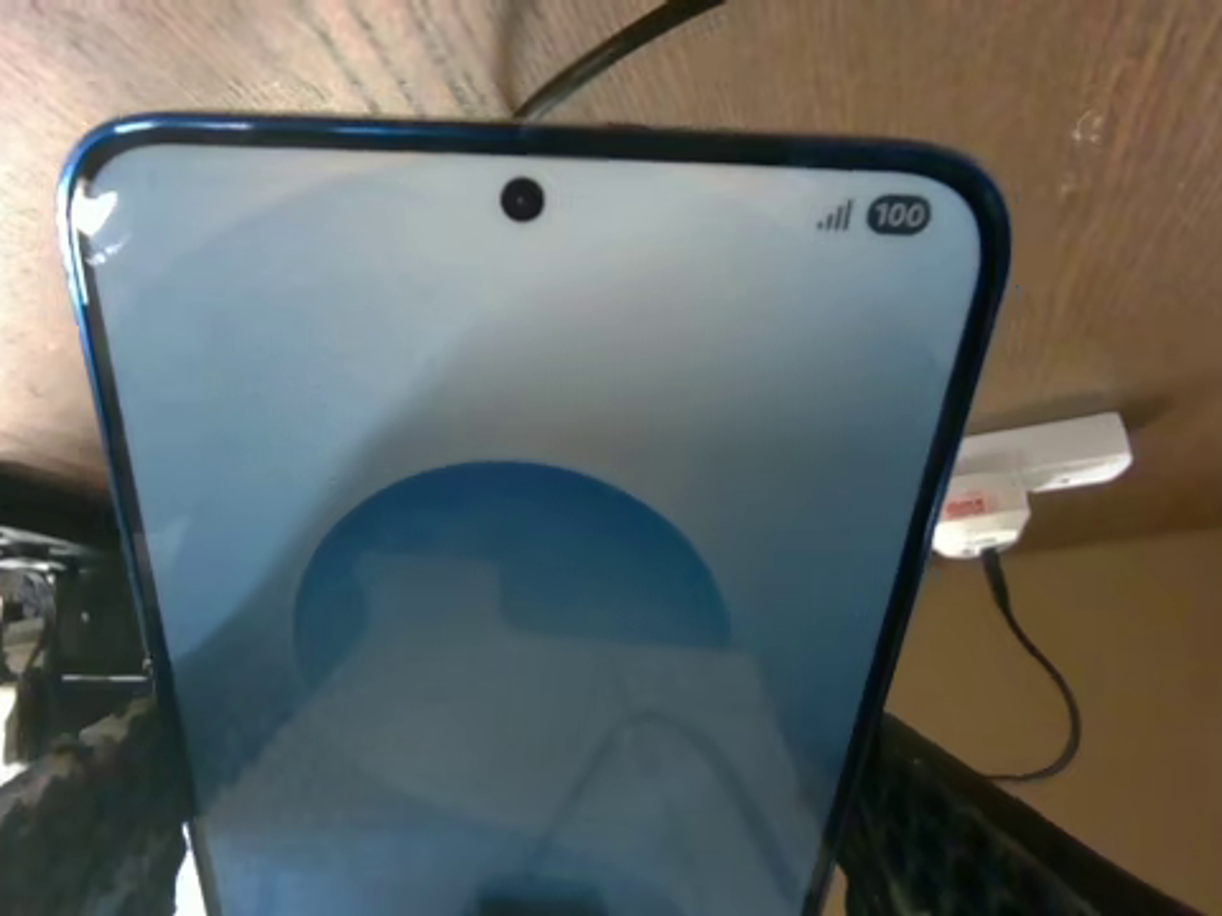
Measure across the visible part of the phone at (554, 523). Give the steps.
Real size ≈ 7.1 cm
Edges: (119, 510), (928, 535)
Apparent size = √((928 − 119)² + (535 − 510)²) = 809 px
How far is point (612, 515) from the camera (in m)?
0.072
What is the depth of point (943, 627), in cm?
81.8
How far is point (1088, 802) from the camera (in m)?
0.720
